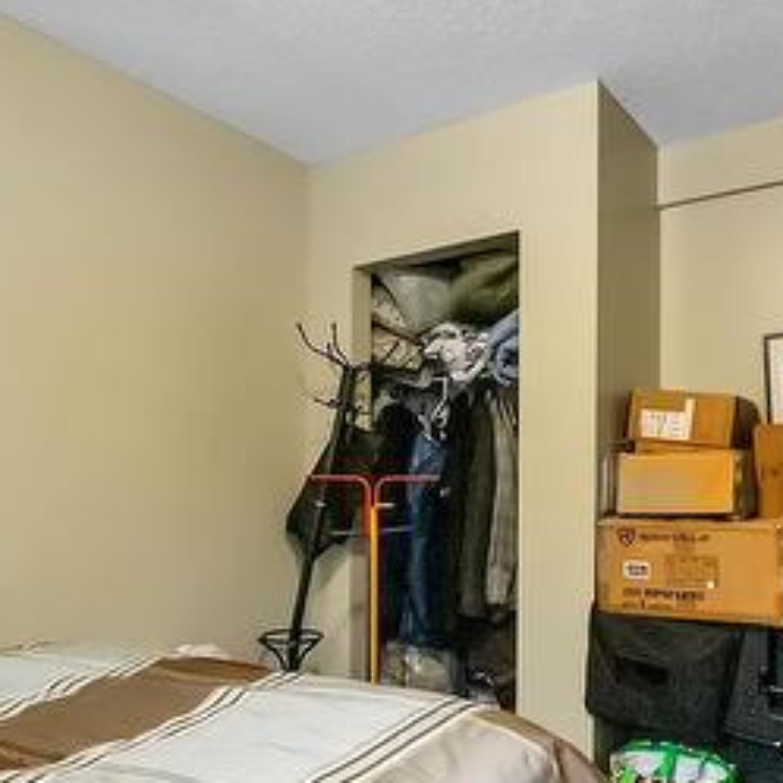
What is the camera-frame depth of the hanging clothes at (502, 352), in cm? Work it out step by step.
Opposite edges: (512, 310), (510, 386)
Physical size parallel to the image plane ≈ 27.5 cm
Size in the image = √((512 - 510)² + (386 - 310)²) = 76 px
Focal length ≈ 770 px
Depth = focal length × physical size / size in the image = 770 × 27.5 / 76 = 278.6 cm
